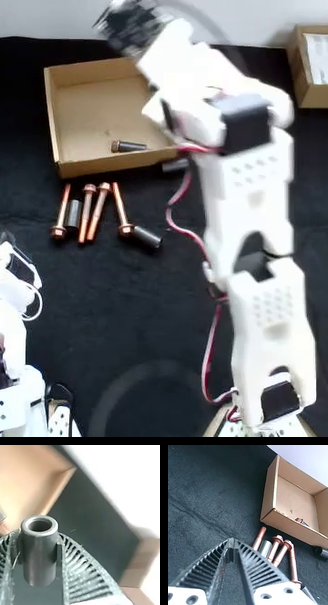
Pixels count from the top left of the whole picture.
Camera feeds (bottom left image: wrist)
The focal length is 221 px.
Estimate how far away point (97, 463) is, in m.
0.420
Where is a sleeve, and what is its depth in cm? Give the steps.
Position in the image: (40, 558)
Edge pixels: (21, 550), (57, 550)
Size in the image = 57 - 21 = 36 px
Physical size: about 2.0 cm
Depth = focal length * physical size / size in the image = 221 * 2.0 / 36 = 12.3 cm
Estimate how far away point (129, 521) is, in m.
0.456
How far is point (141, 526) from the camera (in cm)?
44.6
